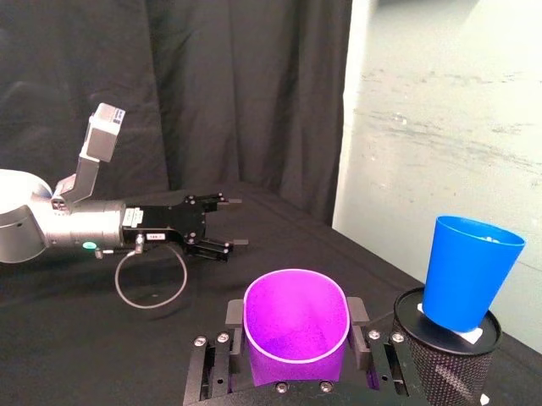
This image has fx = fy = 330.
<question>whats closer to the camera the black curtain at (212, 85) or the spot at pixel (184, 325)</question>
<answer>spot at pixel (184, 325)</answer>
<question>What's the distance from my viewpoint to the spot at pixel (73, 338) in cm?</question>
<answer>38.4</answer>
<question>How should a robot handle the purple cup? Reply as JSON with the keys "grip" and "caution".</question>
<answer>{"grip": "hold it by opposite sides with gentle, even pressure", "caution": "keep it upright and avoid squeezing hard enough to deform it"}</answer>
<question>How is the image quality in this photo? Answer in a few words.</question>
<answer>Slightly grainy and soft, but clear enough</answer>
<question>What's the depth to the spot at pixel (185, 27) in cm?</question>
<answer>73.9</answer>
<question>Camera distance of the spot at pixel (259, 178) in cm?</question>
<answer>96.4</answer>
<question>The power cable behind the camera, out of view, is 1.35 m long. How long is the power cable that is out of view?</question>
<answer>The power cable is 1.35 m long.</answer>
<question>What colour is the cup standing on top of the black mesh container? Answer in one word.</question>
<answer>Blue</answer>
